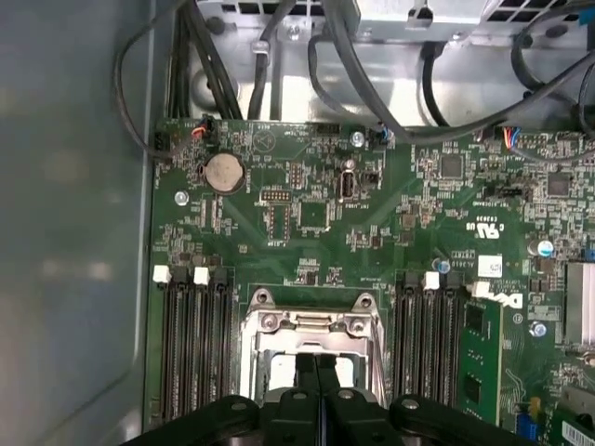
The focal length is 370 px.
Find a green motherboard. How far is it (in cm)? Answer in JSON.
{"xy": [321, 214], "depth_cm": 20.0}
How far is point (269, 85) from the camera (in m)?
0.217
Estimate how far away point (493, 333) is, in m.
0.168
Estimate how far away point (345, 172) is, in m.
0.189
